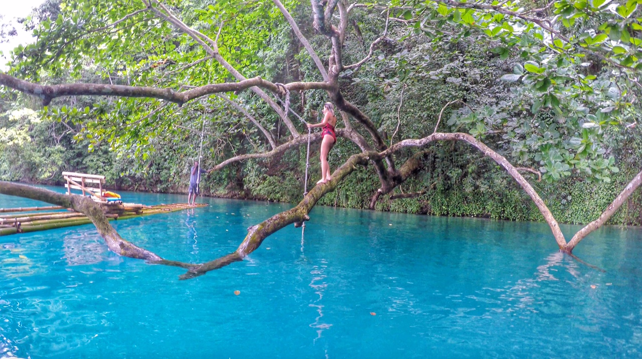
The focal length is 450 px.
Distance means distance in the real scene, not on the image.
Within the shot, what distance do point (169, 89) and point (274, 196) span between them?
17.2 metres

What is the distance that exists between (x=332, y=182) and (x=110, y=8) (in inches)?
205

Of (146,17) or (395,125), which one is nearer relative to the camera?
(146,17)

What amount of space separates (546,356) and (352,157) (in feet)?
18.3

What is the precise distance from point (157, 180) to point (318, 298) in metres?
23.4

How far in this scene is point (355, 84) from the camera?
18109 millimetres

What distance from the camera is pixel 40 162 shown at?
26.7 meters

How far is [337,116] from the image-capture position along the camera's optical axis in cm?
1769

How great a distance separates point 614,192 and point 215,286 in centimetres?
1635

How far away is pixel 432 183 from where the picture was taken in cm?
1862

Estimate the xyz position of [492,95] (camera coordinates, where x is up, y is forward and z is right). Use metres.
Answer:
(2.62, 13.91, 5.34)

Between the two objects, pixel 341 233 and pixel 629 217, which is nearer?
pixel 341 233

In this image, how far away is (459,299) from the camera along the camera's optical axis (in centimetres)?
609

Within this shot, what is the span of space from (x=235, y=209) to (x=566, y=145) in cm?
1300

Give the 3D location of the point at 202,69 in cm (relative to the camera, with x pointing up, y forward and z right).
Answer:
(267, 1090, -290)

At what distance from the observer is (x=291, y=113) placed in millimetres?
19938

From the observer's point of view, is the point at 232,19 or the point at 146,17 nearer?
the point at 146,17

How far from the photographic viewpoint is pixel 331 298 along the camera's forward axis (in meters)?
5.88

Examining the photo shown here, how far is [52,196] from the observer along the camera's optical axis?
190 inches

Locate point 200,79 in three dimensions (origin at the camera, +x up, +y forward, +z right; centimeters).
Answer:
(244, 1095, -296)

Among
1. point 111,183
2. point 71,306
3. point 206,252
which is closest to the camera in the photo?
point 71,306

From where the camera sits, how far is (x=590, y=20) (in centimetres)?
1159

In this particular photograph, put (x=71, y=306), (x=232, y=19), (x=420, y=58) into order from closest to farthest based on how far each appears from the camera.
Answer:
1. (x=71, y=306)
2. (x=232, y=19)
3. (x=420, y=58)
